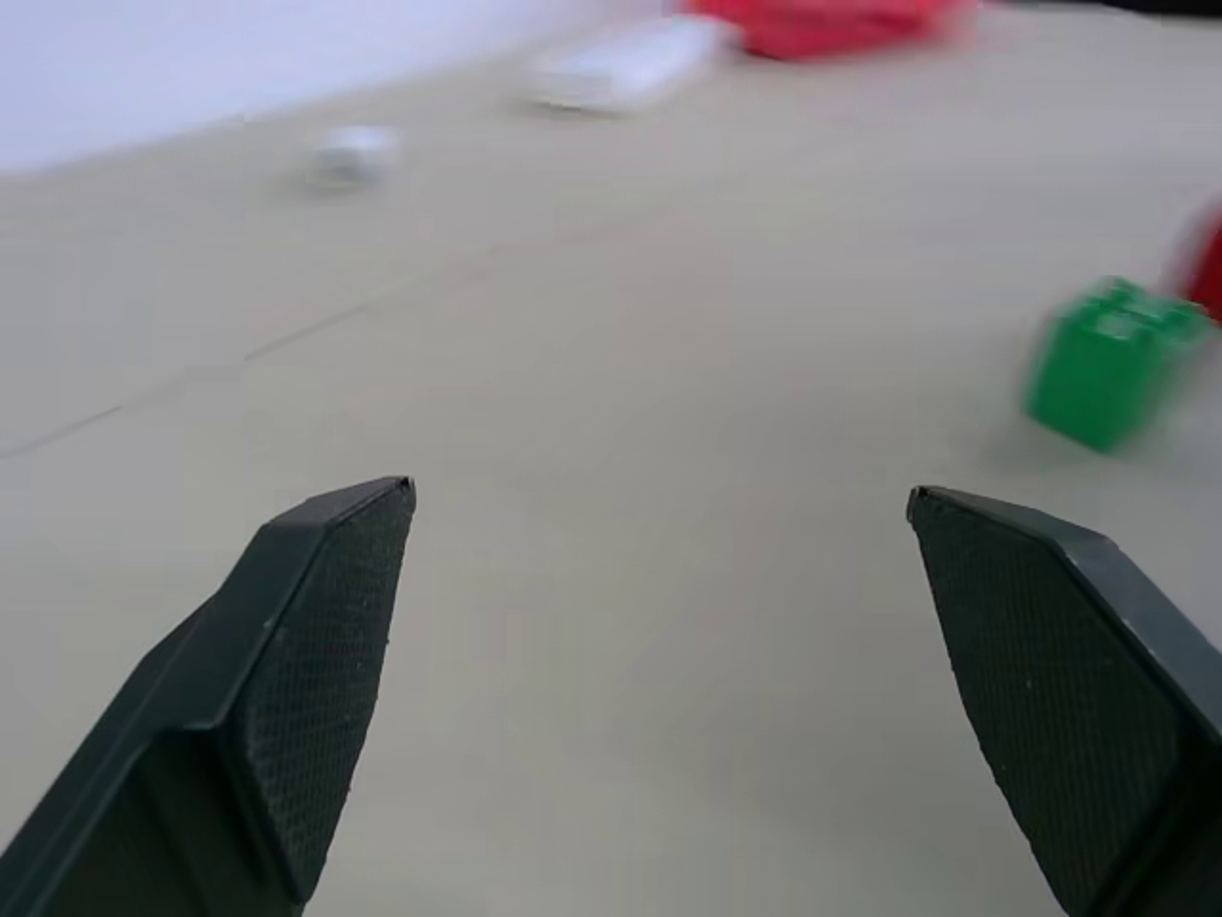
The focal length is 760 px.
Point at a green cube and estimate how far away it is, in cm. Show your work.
Position in the image: (1110, 363)
Opposite edges: (1058, 431), (1156, 294)
Span in the image = sqrt((1156 - 1058)**2 + (431 - 294)**2) = 168 px
True span ~ 5.0 cm
Depth = focal length * true span / span in the image = 760 * 5.0 / 168 = 22.6 cm
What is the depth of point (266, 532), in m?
0.07
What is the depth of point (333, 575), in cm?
7.3
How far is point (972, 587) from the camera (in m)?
0.09
